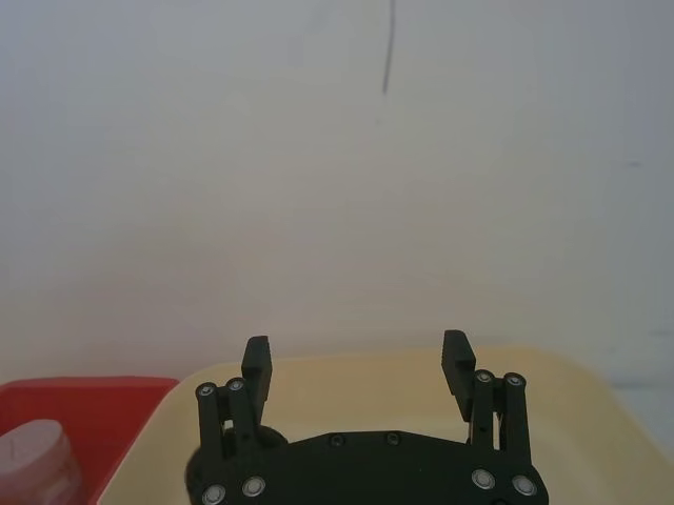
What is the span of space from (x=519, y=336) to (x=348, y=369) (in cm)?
18.6

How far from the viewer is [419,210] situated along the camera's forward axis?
0.382m

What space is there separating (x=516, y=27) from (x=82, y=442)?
0.534 metres

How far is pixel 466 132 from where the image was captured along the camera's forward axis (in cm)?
35.6

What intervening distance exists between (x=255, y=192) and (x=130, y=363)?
0.254m

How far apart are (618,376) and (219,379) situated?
415mm

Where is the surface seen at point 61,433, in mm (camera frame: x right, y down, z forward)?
(-208, 136, 307)

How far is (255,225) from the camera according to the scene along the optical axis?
0.387 metres

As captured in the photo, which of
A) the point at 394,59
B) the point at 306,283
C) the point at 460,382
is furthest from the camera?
the point at 306,283

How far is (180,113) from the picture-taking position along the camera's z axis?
0.353m

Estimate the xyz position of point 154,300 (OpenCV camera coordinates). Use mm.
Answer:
(-193, 50, 431)

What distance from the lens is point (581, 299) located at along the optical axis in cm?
41.1

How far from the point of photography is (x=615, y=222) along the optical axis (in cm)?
38.2

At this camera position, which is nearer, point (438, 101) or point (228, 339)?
point (438, 101)

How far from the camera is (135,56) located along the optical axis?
1.116ft

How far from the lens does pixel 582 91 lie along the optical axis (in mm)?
343

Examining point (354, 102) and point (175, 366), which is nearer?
point (354, 102)

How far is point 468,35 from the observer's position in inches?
12.99

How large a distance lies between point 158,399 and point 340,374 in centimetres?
16.6

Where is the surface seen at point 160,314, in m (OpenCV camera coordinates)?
(-0.189, 0.065, 0.437)

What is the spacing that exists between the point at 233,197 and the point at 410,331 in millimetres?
220

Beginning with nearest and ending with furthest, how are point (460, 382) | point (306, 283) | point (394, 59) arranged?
1. point (460, 382)
2. point (394, 59)
3. point (306, 283)

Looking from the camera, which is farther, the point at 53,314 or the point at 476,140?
the point at 53,314
